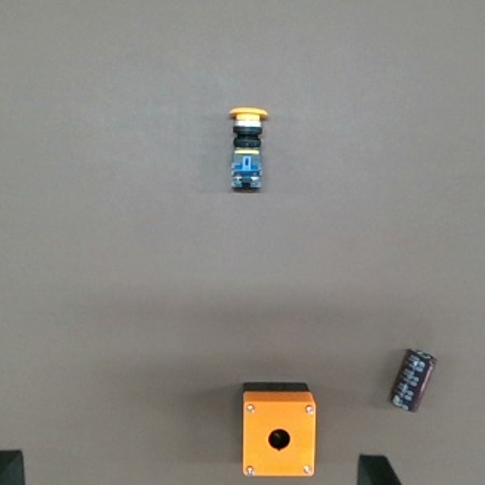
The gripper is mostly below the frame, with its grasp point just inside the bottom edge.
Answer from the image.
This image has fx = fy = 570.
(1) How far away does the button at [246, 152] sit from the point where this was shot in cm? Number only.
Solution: 56.4
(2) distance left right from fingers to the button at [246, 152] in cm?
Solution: right 2.8
